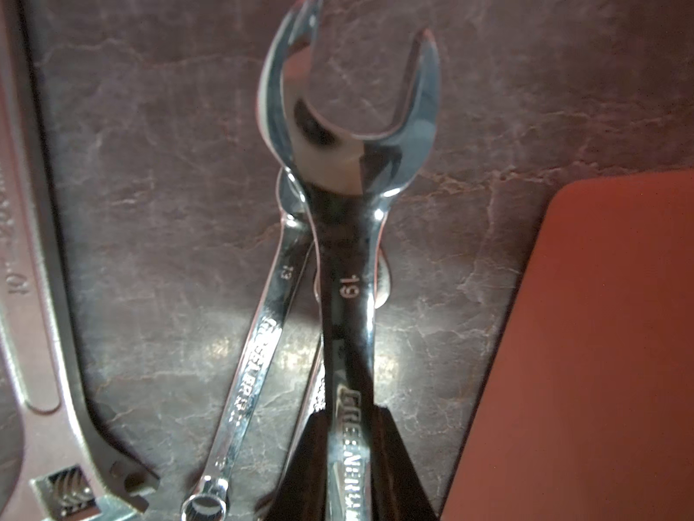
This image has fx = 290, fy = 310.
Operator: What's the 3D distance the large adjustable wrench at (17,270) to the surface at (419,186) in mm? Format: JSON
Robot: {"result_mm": 142}
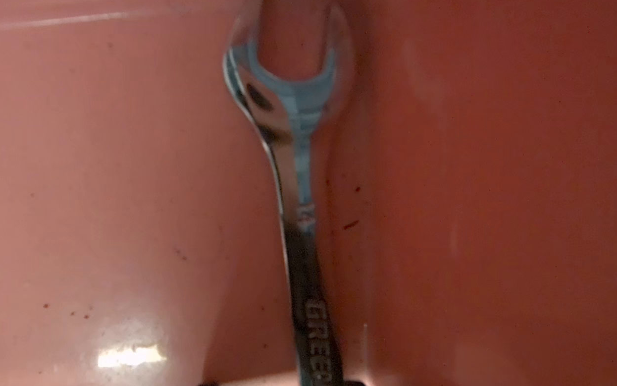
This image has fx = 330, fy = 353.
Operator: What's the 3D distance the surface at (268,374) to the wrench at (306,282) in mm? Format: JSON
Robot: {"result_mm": 29}
